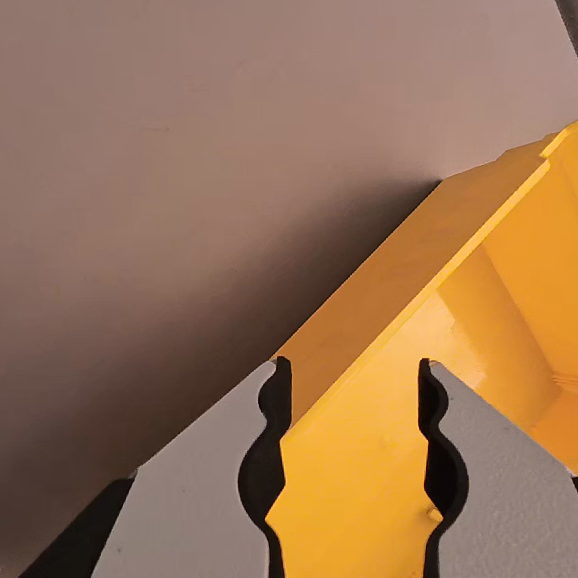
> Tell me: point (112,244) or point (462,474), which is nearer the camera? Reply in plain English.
Of point (112,244) and point (462,474), the lower depth value goes to point (462,474).
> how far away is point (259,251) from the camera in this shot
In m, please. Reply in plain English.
Along the camera's viewing axis, point (259,251) is 0.30 metres out.
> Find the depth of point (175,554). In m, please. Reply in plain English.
Point (175,554) appears at a camera distance of 0.07 metres.
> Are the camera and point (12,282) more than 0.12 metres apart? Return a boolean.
True
